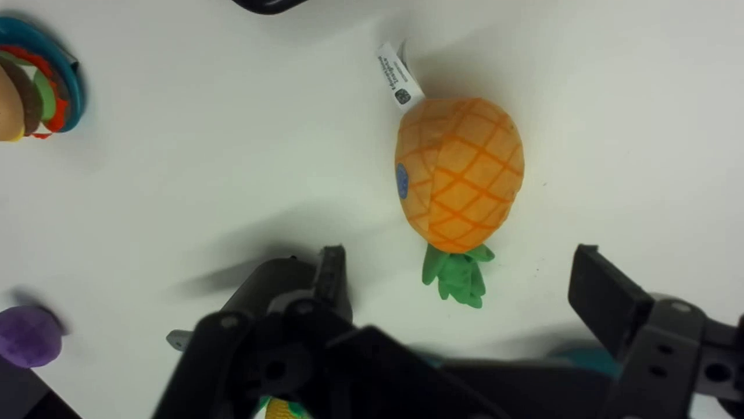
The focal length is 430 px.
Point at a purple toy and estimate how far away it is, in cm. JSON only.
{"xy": [28, 336], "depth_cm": 55.8}
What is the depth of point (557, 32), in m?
0.258
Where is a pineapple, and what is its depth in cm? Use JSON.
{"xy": [459, 177], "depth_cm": 23.6}
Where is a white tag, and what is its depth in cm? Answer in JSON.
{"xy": [401, 75], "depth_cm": 26.9}
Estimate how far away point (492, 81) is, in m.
0.282
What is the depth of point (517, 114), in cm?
28.9
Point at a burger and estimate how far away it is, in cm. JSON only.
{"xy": [35, 93], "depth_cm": 35.0}
